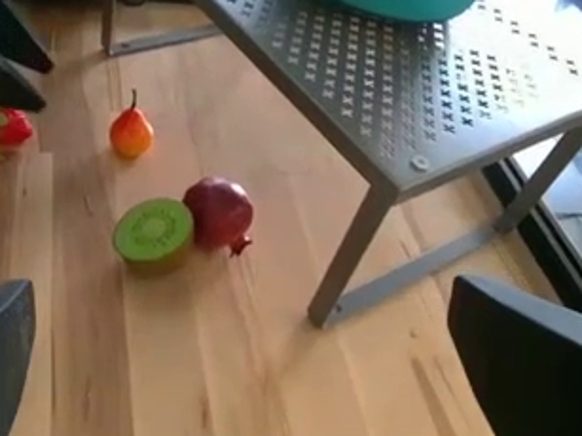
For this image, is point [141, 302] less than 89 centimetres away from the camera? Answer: Yes.
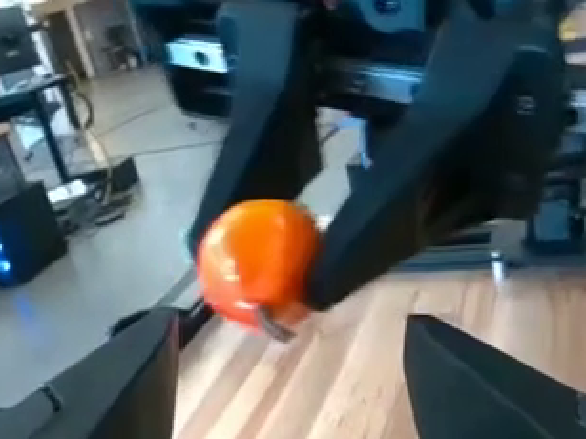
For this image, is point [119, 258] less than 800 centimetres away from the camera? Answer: Yes.
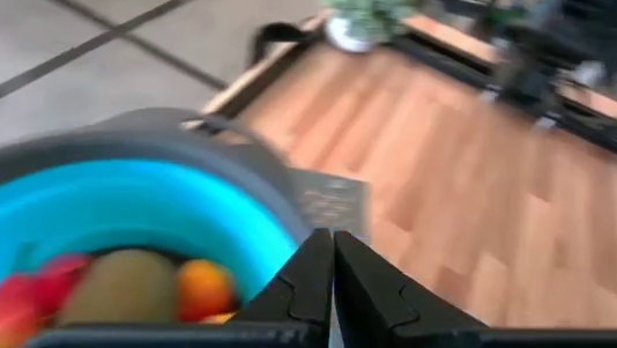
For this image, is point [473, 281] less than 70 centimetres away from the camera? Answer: Yes.
